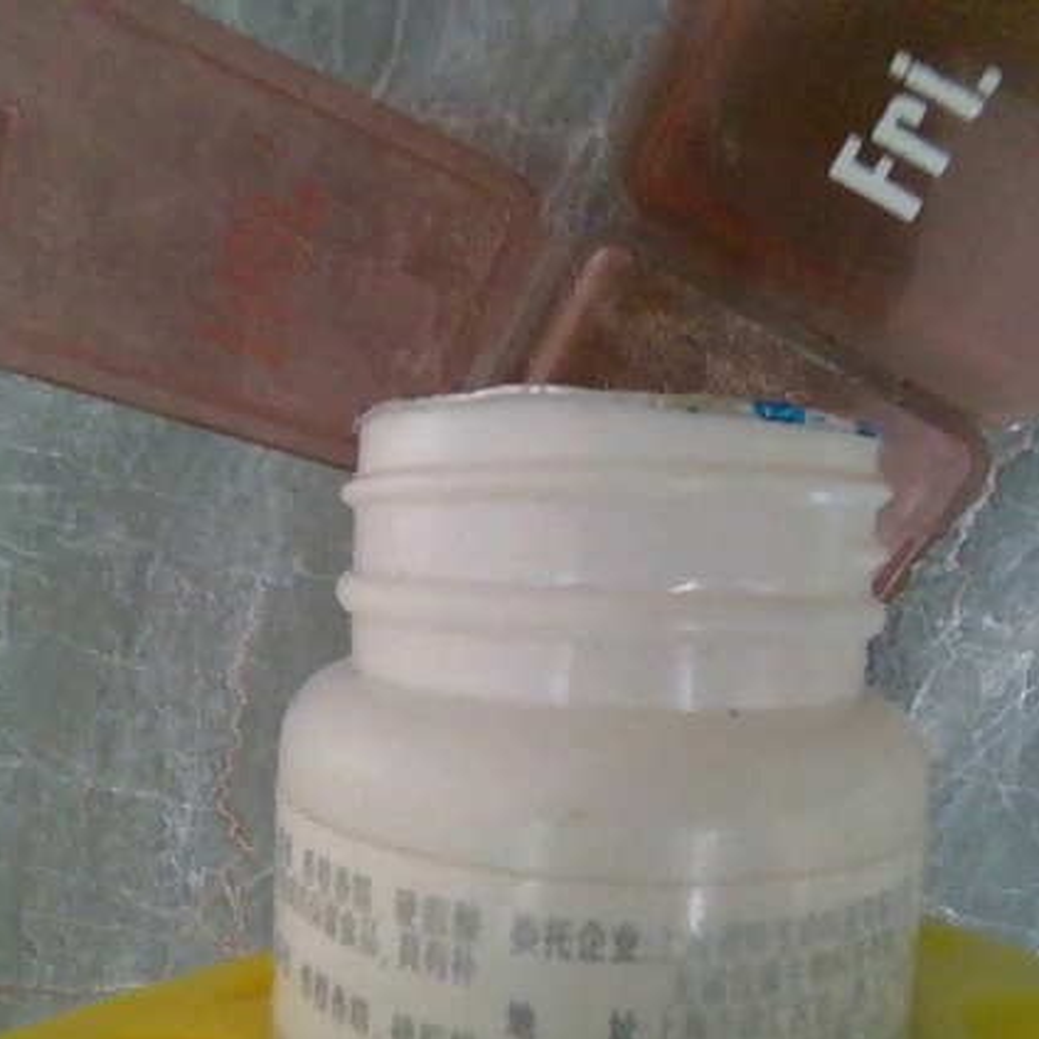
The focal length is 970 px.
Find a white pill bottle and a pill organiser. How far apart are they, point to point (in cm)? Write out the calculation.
White pill bottle: at (606, 838), depth ~ 5.4 cm
Pill organiser: at (225, 272), depth ~ 7.0 cm
Offset in the image plane ~ 4.6 cm
Depth offset = 7.0 - 5.4 = 1.6 cm
Distance = sqrt(offset in the image plane**2 + depth offset**2) = sqrt(4.6**2 + 1.6**2) = 4.9 cm
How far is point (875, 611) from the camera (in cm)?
6.5
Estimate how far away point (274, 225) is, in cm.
6.9
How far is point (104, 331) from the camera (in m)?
0.07
